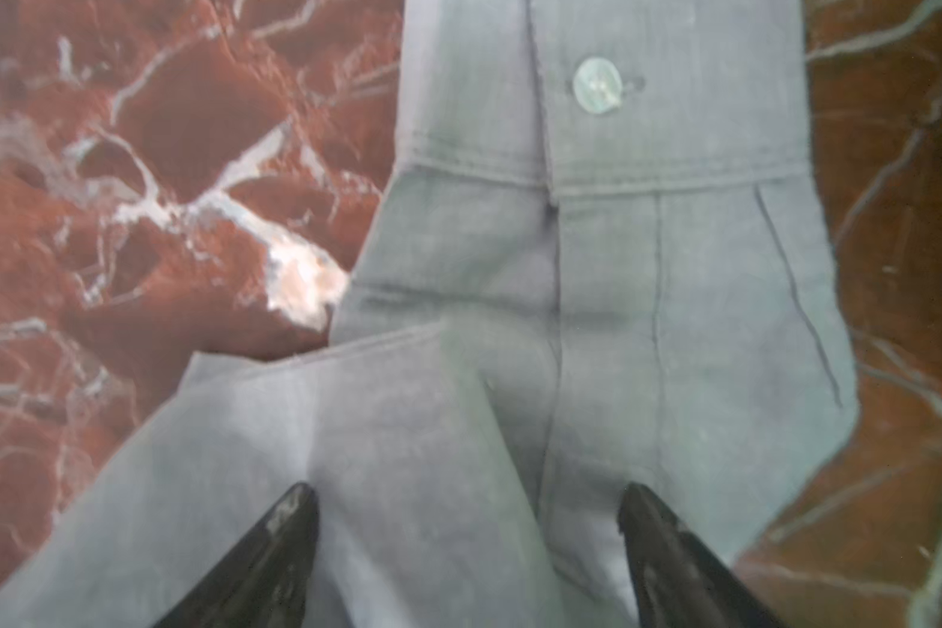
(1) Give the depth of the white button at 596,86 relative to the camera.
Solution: 100 mm
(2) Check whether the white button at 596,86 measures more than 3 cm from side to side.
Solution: No
